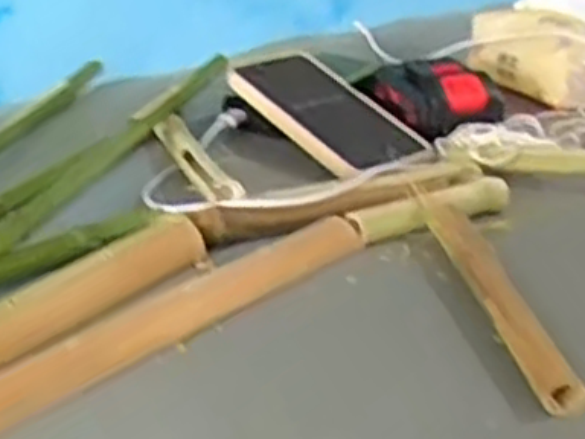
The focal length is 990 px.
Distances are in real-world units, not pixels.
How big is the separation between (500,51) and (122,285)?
46.1 cm

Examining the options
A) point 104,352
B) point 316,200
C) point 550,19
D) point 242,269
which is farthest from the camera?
point 550,19

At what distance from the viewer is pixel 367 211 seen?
0.621m

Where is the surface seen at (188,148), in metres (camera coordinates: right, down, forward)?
(-0.074, -0.050, 0.701)

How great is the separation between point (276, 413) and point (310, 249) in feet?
0.486

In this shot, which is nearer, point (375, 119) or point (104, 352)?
point (104, 352)

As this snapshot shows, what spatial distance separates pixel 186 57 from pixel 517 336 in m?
1.063

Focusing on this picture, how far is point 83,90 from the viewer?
837mm

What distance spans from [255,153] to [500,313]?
30.1 cm

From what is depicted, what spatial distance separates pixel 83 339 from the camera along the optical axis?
19.68 inches

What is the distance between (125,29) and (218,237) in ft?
2.811

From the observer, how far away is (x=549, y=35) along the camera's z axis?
0.844 metres

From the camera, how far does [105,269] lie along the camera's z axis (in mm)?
558

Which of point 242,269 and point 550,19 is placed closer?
point 242,269

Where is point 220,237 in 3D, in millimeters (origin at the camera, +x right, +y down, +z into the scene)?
(-44, 11, 605)

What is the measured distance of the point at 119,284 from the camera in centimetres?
56.1

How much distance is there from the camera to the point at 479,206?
650 mm

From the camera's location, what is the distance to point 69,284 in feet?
1.784

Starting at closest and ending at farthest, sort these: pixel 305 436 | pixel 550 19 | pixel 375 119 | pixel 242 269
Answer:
pixel 305 436 < pixel 242 269 < pixel 375 119 < pixel 550 19

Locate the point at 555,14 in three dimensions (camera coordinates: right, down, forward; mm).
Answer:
(230, -179, 861)

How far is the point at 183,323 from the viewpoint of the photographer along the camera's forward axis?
20.82 inches

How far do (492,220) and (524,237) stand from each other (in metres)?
0.024

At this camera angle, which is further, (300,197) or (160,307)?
(300,197)
